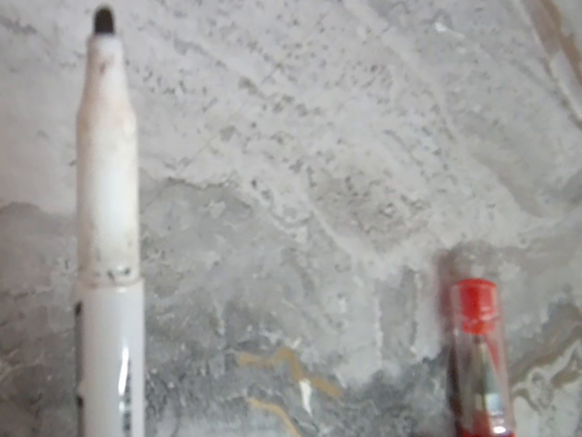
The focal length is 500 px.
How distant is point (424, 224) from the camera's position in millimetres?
137

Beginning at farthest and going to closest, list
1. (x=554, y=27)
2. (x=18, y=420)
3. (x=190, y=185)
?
(x=554, y=27), (x=190, y=185), (x=18, y=420)

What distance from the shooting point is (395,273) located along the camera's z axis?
5.18 inches

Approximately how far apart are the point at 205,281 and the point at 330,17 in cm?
6.1

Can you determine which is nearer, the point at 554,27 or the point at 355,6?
the point at 355,6

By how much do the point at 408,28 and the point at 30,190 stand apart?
95 mm

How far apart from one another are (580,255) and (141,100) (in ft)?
0.43

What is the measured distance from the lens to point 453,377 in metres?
0.14

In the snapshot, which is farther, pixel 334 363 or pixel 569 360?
pixel 569 360

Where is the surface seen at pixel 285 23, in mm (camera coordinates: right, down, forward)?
(-3, -38, 115)

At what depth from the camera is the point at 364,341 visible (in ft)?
0.41

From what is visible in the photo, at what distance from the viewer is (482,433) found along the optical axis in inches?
5.40

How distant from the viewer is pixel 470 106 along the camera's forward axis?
0.484 ft

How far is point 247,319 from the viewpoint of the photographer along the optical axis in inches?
4.22

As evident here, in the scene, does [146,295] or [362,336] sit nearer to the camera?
[146,295]

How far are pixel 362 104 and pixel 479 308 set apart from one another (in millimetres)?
52

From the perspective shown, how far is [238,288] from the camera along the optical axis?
0.11 meters

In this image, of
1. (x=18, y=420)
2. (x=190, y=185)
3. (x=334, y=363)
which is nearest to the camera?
(x=18, y=420)

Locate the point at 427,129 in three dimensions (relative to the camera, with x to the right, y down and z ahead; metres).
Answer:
(0.029, -0.019, 0.139)

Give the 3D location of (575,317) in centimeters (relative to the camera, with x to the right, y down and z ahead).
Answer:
(7.3, 2.7, 17.1)

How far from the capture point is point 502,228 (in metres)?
0.15
